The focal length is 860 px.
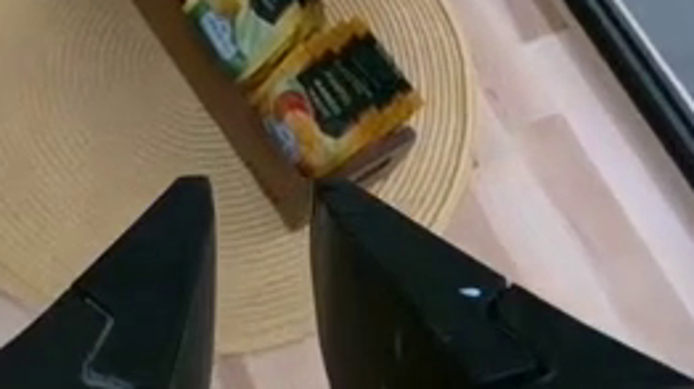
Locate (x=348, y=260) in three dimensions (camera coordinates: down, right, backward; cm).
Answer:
(0.7, 0.0, -9.9)

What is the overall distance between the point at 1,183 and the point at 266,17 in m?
0.19

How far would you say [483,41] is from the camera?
614 millimetres

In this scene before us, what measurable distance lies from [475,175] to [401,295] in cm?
49.9

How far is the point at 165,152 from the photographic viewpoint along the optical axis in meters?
0.53

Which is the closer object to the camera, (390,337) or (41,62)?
(390,337)

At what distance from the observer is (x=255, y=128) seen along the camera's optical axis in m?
0.51

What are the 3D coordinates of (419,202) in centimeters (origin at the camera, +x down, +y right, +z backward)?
(0.3, 4.3, -55.8)

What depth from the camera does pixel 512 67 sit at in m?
0.61

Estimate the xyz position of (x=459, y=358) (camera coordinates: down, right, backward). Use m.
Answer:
(0.013, 0.008, -0.072)

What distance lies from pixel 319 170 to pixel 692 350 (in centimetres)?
25.3

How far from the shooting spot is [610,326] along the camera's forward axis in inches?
22.10

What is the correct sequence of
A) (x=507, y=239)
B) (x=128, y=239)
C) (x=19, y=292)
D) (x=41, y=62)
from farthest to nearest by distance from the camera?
1. (x=507, y=239)
2. (x=41, y=62)
3. (x=19, y=292)
4. (x=128, y=239)

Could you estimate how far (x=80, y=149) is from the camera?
516 mm

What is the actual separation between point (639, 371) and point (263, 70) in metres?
0.44

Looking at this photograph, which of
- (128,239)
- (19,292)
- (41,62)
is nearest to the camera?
(128,239)

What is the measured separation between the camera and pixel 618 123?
0.61 meters

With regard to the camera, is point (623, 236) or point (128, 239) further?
point (623, 236)

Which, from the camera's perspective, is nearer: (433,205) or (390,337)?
(390,337)

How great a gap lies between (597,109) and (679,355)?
16.1 cm

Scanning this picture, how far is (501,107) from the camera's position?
1.965ft

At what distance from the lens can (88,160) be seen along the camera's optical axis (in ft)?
1.69

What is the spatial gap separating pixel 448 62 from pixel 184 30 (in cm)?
18.7
